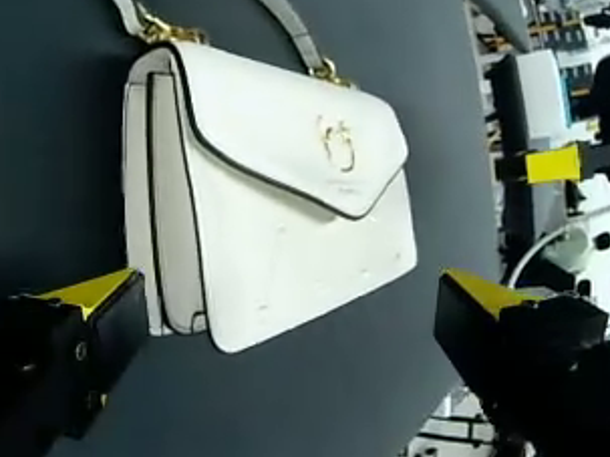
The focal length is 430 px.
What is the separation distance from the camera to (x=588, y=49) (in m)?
3.92

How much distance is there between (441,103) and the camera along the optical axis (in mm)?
573

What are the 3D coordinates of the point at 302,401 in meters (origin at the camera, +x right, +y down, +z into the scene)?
(-0.001, 0.134, 0.309)

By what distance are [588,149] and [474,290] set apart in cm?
28.1

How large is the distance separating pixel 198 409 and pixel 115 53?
0.20 metres

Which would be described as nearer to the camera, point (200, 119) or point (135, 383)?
point (200, 119)

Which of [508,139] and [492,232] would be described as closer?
[492,232]

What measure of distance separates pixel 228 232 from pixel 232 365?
0.11m

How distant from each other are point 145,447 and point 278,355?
115mm

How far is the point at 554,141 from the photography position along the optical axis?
1.41m

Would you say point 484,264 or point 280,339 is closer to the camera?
point 280,339

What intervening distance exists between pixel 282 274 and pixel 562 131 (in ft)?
5.23

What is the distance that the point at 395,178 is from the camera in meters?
0.30

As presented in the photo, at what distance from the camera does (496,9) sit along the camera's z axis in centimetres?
120.4

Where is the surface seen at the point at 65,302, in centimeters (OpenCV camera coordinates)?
(-5.1, 1.9, 8.2)

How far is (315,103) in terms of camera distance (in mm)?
233

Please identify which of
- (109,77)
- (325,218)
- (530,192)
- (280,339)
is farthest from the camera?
(530,192)

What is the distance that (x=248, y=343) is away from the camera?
0.602ft

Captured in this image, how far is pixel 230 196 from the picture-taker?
18.2 cm

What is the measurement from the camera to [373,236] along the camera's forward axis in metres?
0.28

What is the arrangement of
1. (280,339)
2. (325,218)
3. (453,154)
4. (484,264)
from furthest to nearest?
(484,264)
(453,154)
(280,339)
(325,218)

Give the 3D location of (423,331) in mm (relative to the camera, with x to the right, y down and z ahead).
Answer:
(141, 128, 493)

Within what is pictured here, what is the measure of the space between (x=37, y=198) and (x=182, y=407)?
139 millimetres
